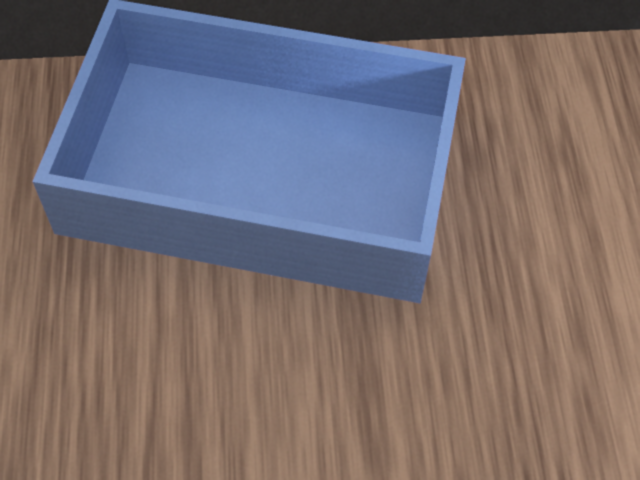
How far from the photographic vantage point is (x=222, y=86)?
35.9 cm

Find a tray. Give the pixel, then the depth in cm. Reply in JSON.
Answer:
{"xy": [255, 149], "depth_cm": 34.6}

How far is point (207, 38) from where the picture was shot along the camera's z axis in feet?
1.13

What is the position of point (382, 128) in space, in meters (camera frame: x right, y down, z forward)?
(0.022, -0.038, 0.351)

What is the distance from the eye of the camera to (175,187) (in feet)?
1.11

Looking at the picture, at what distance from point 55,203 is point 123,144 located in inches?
1.64

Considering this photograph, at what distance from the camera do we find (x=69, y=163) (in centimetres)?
32.3

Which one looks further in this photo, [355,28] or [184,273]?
[355,28]

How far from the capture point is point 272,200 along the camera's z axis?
1.101 feet

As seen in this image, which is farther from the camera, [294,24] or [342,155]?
[294,24]

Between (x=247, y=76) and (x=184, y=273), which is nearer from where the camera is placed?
(x=184, y=273)

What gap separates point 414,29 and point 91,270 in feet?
0.81

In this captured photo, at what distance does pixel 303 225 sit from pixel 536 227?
0.08 metres

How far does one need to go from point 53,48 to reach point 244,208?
0.21 m

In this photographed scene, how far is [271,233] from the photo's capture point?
30.2 centimetres

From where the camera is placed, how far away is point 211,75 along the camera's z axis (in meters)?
0.36

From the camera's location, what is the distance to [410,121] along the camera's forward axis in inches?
13.89

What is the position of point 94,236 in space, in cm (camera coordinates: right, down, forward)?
(-7.2, -0.1, 32.7)
